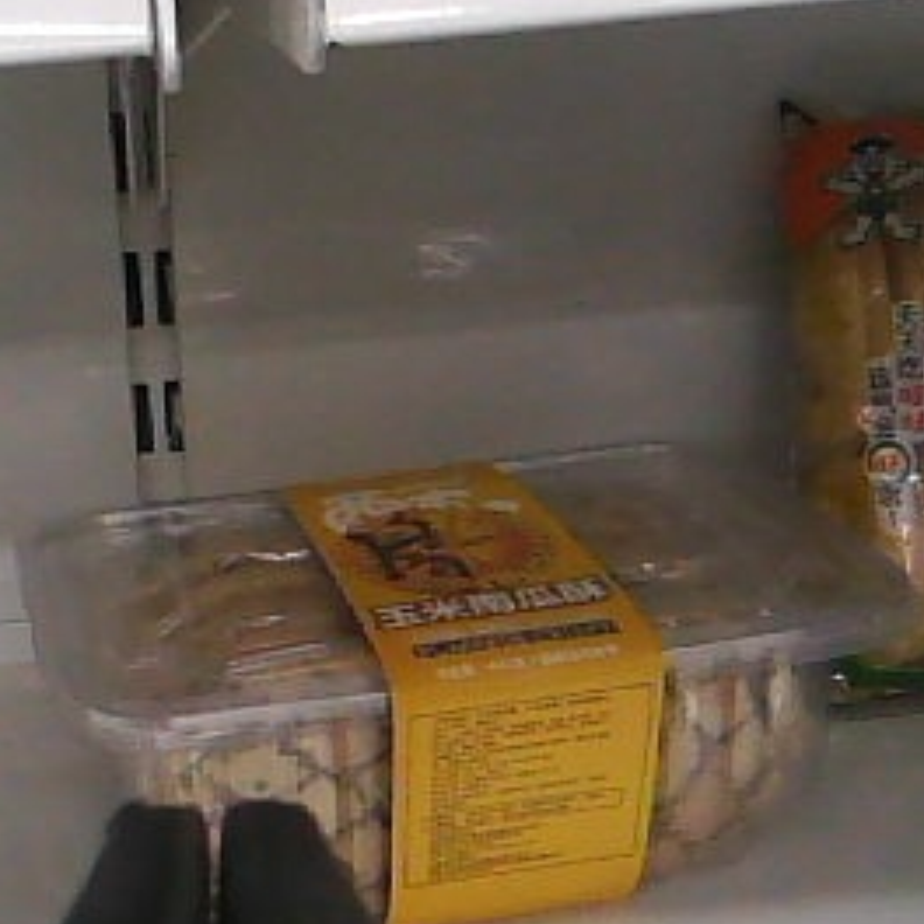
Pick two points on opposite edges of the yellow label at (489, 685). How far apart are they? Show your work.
Real span: about 7.2 cm
Edge pixels: (390, 708), (660, 647)
Span in pixels = sqrt((660 - 390)^2 + (708 - 647)^2) = 277 px
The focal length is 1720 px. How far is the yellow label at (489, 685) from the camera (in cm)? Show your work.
Distance from the camera = focal length * real span / span in pixels = 1720 * 7.2 / 277 = 44.7 cm
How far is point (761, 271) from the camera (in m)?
0.639
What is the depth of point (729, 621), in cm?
45.9
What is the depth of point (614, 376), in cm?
65.0
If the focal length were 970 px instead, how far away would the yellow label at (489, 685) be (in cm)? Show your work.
Distance from the camera = focal length * real span / span in pixels = 970 * 7.2 / 277 = 25.2 cm
